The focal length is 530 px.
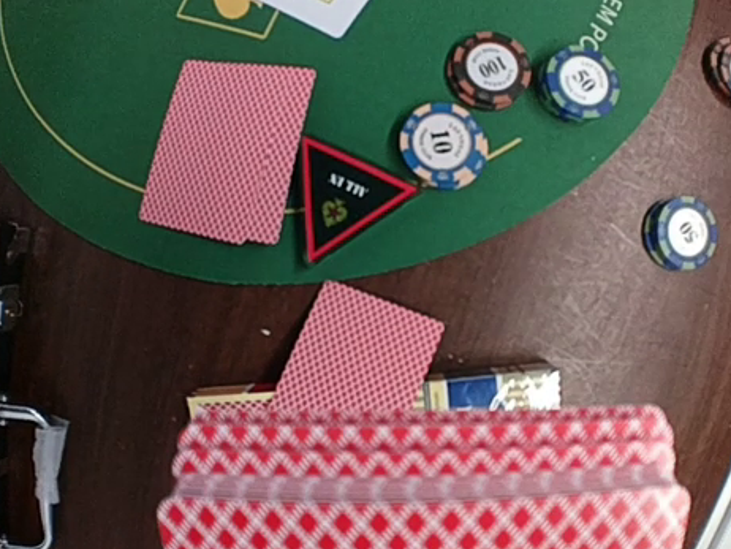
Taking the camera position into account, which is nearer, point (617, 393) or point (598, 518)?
point (598, 518)

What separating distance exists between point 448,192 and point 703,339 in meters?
0.168

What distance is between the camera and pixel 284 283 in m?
0.265

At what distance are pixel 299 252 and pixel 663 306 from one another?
7.73 inches

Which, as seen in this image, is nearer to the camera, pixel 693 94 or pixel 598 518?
pixel 598 518

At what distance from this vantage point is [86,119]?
264 mm

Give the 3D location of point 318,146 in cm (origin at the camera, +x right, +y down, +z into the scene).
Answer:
(-2.3, -6.1, 25.1)

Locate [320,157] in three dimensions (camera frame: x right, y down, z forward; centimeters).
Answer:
(-2.2, -5.6, 25.1)

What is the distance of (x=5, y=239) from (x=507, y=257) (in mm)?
266

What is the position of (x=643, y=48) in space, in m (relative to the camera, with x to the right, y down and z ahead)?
(0.151, -0.131, 0.253)

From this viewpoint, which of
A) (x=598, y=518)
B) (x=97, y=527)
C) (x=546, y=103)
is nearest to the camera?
(x=598, y=518)

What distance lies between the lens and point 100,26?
26.3 centimetres

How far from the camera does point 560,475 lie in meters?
0.054

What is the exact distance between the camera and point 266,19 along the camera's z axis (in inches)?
10.23

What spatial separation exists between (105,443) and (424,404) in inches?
7.23

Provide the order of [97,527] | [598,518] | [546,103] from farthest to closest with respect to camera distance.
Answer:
1. [97,527]
2. [546,103]
3. [598,518]

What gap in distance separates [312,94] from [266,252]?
3.26 inches

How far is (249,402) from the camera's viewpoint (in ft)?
0.806

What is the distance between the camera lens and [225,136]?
0.257 meters

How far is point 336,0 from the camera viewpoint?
258 millimetres

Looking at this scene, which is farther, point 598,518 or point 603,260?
point 603,260

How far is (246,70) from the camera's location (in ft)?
0.839

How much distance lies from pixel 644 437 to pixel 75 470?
31.4 cm
